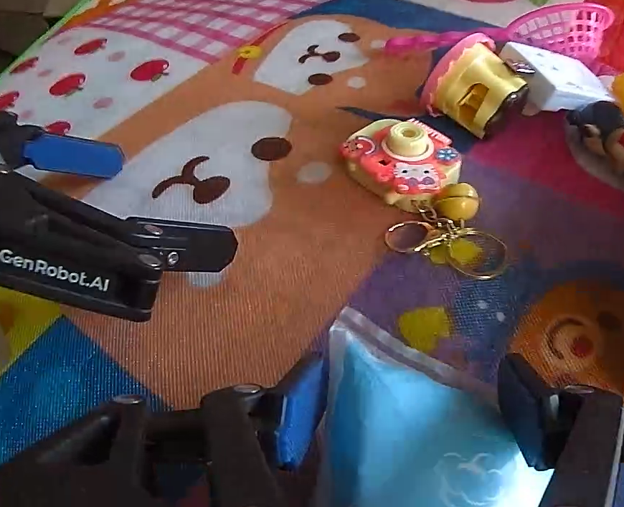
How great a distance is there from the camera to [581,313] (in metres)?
0.206

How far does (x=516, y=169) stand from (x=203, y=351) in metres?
0.187

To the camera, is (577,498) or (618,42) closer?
(577,498)

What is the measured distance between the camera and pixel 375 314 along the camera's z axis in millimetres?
215

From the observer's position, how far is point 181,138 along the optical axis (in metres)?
0.309

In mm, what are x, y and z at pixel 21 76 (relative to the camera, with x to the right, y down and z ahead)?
(-253, -143, 389)

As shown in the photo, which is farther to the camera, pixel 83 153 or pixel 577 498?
pixel 83 153

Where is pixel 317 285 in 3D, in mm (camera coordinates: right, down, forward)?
(2, 14, 228)

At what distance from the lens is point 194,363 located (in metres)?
0.205

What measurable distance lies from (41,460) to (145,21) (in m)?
0.448

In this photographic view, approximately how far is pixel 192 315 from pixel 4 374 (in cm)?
9.2

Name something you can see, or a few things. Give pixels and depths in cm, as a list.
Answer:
- colourful play mat (275,254): 24.2 cm
- blue packet (404,419): 11.4 cm
- pink toy basket (569,28): 29.9 cm
- small white box (561,79): 27.3 cm

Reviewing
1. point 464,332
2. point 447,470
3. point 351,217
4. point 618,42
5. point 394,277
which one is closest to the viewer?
point 447,470

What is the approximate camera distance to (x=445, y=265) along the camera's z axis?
22.9 centimetres

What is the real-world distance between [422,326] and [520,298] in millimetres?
46

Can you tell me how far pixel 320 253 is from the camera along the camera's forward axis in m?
0.240

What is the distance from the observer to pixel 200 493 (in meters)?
0.153

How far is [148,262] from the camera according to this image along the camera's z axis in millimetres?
145
